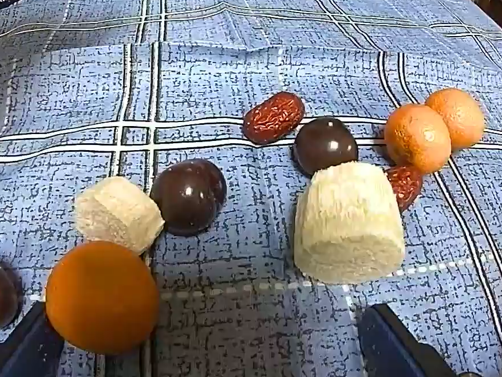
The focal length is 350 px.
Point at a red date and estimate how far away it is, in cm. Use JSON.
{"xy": [273, 117], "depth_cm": 14.8}
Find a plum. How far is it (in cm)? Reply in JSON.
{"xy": [324, 146], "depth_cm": 13.3}
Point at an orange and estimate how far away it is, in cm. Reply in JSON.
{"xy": [101, 297], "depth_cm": 8.7}
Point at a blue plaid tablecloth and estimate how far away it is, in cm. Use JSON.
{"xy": [214, 59], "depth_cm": 18.7}
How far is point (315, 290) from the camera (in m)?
0.114
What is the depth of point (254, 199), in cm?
13.7
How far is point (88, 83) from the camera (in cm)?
17.6
